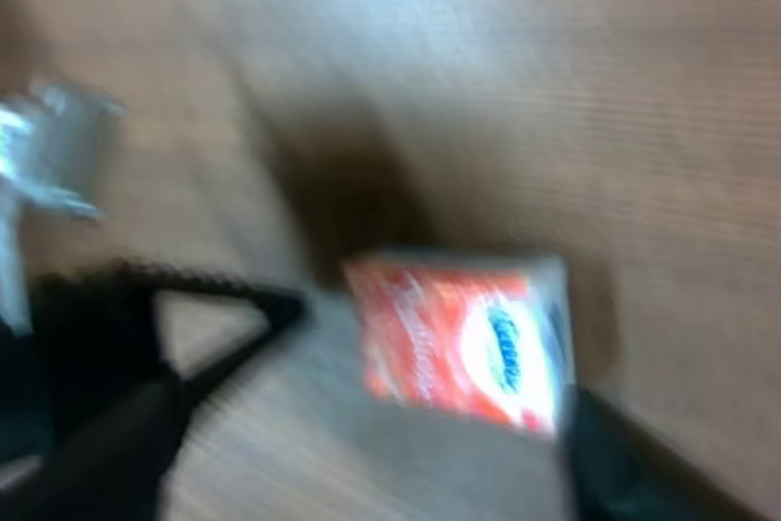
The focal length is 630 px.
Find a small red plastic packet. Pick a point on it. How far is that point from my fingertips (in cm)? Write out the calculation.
Where the fingertips would meet: pixel (366, 413), depth ≈ 9.5 cm
Small red plastic packet: pixel (465, 329), depth ≈ 19.8 cm
Forward = object depth - fingertip depth = 19.8 - 9.5 = 10.3 cm
Right of the fingertips ≈ 3.1 cm
Down from the fingertips ≈ 1.1 cm
Total distance = √(forward² + right² + down²) = √(10.3² + 3.1² + 1.1²) = 10.8 cm
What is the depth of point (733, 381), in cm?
18.2
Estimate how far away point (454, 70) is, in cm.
21.6
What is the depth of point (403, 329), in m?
0.212
